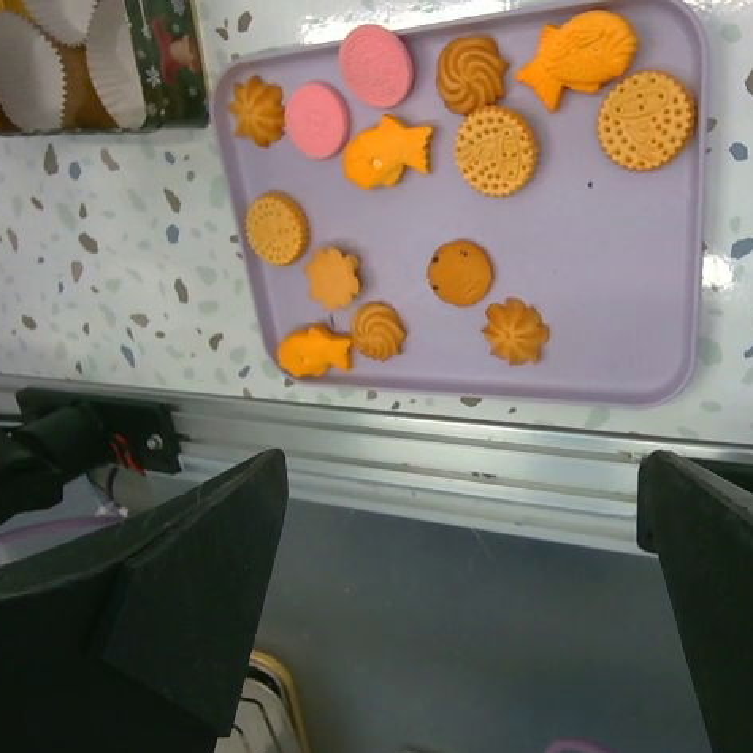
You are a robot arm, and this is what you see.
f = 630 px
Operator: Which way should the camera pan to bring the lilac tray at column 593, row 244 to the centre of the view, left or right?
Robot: right
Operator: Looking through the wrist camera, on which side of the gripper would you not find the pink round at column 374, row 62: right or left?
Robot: right
